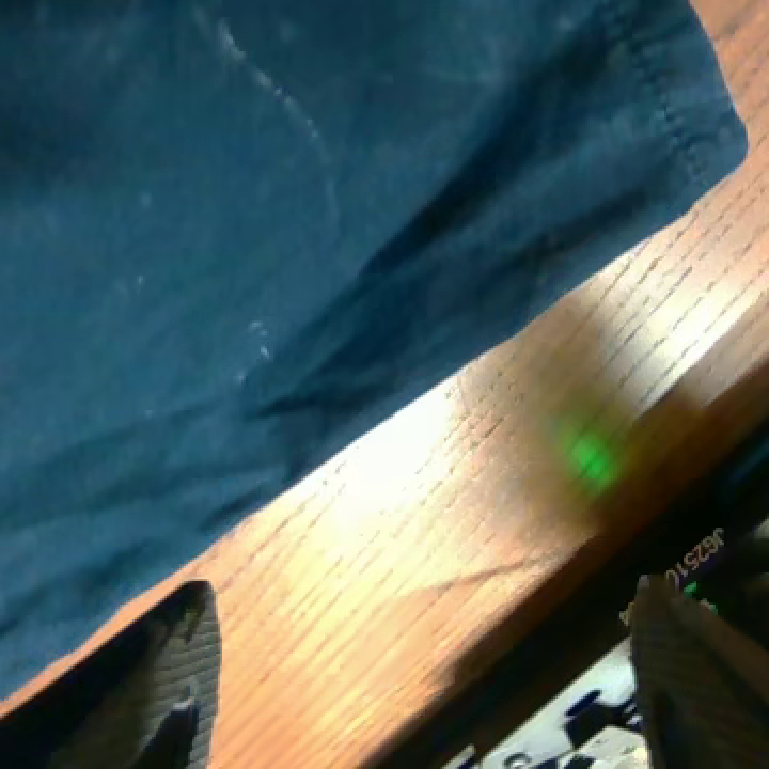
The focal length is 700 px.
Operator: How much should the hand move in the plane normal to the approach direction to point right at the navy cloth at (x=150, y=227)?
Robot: 5.4 centimetres to the left and 4.2 centimetres up
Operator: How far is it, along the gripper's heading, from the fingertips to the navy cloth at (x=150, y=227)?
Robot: 6.6 centimetres
